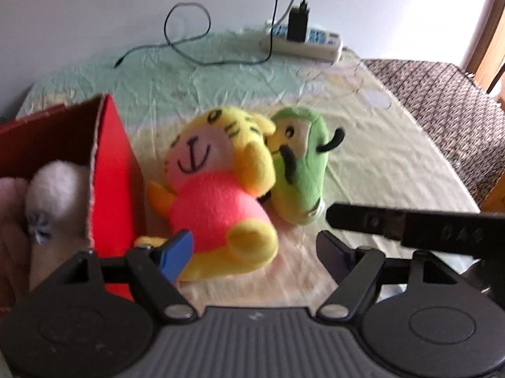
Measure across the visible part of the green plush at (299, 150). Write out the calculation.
Real size: about 11.9 cm
Edge pixels: (279, 216), (312, 110)
Apparent size = sqrt((312 - 279)^2 + (216 - 110)^2) = 111 px
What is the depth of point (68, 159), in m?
0.236
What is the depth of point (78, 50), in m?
0.464
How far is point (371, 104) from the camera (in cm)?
41.6
